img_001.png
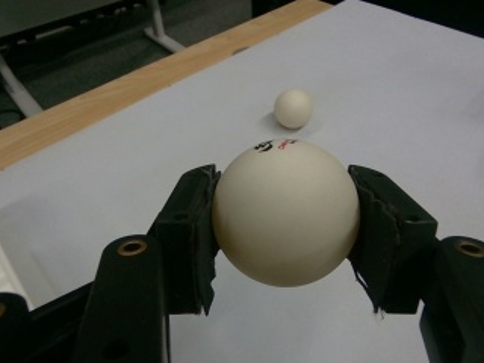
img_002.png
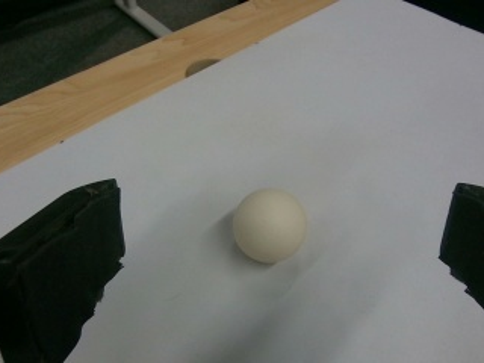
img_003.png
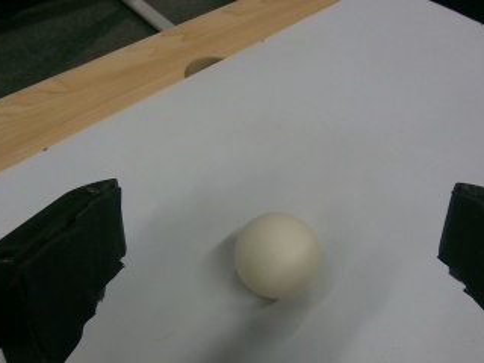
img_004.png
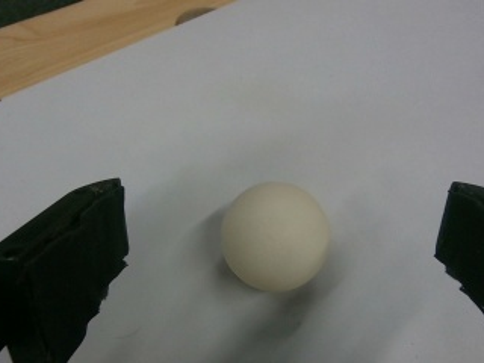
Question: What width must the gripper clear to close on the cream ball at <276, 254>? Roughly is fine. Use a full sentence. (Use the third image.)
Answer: A gripper closing on the cream ball at <276, 254> needs an opening of about 4 cm.

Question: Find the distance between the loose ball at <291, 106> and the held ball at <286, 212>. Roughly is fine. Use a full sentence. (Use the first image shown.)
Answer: As the crow flies, the loose ball at <291, 106> to the held ball at <286, 212> is 28 cm.

